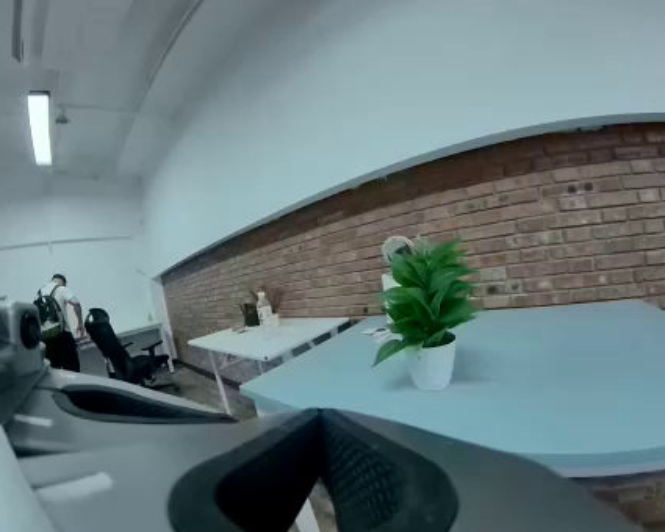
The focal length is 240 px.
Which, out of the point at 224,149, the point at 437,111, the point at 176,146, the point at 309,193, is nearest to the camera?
the point at 437,111

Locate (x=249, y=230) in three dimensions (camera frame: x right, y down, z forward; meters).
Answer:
(-0.601, -0.265, 1.669)

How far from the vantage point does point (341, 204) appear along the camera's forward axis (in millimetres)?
1237

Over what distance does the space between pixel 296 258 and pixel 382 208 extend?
0.604 meters

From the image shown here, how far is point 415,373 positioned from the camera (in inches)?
15.93

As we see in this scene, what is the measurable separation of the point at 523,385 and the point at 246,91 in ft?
6.673

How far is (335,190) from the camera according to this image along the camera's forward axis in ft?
3.808

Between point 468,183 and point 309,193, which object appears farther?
point 309,193

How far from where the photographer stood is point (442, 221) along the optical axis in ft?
3.173

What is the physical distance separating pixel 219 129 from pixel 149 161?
2.057 meters

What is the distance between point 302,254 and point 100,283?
3088mm

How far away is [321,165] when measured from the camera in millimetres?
1134

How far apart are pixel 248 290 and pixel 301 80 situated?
1.440 metres

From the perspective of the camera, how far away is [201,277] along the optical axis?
2.202m

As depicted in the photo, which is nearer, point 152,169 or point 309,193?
point 309,193

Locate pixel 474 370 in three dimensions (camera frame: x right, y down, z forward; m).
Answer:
(0.303, 0.210, 0.426)

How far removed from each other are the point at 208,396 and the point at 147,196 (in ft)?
9.327

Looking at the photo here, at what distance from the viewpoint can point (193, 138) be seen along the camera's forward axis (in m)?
1.899

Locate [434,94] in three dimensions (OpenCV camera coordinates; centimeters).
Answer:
(40.2, -68.6, 81.4)

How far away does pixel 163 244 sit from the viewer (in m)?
2.475

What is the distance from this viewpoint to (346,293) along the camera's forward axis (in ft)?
4.117

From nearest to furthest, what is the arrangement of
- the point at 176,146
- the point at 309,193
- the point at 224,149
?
the point at 309,193 < the point at 224,149 < the point at 176,146

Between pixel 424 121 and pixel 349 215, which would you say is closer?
pixel 424 121
